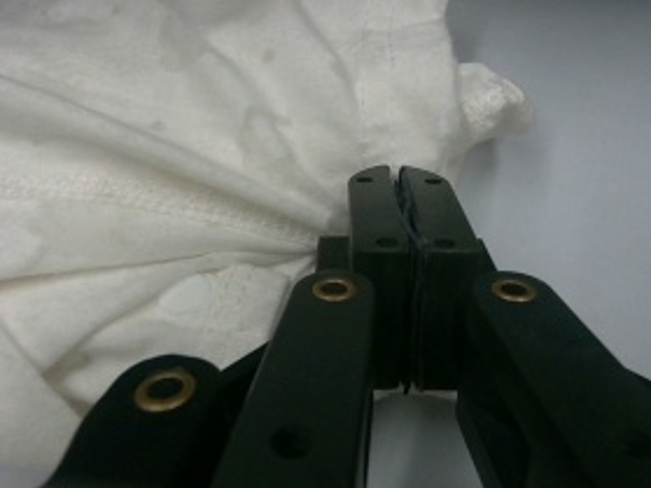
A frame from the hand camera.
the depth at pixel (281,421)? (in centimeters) About 5.5cm.
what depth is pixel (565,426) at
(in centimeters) 5.2cm from the camera.
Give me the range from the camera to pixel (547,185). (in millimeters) The camera is 141mm from pixel (547,185).
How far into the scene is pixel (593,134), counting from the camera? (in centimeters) The camera is 14.8cm from pixel (593,134).
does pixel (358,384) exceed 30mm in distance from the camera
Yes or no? Yes
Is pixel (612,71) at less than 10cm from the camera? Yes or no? No
